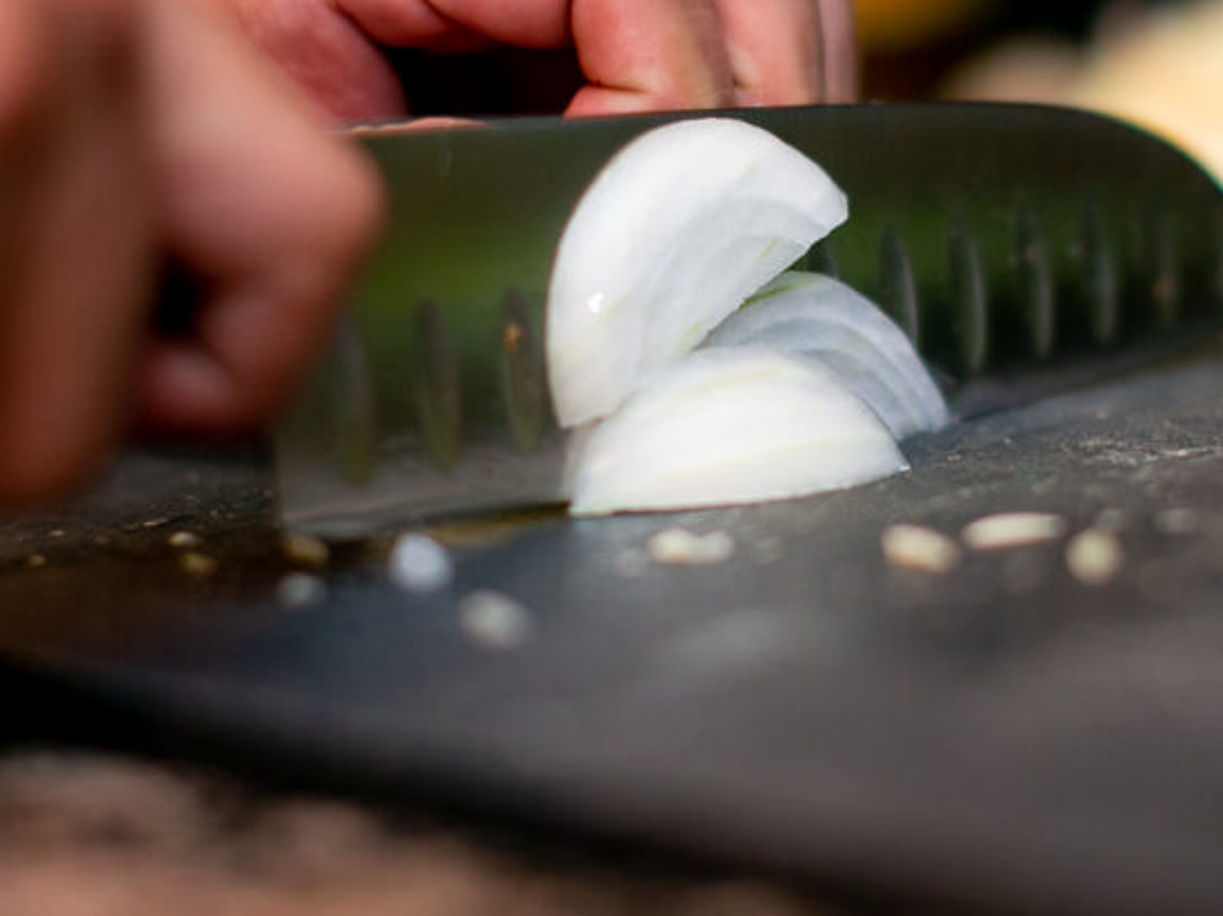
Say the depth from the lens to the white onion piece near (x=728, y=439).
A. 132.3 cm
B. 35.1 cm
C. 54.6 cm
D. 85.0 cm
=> B
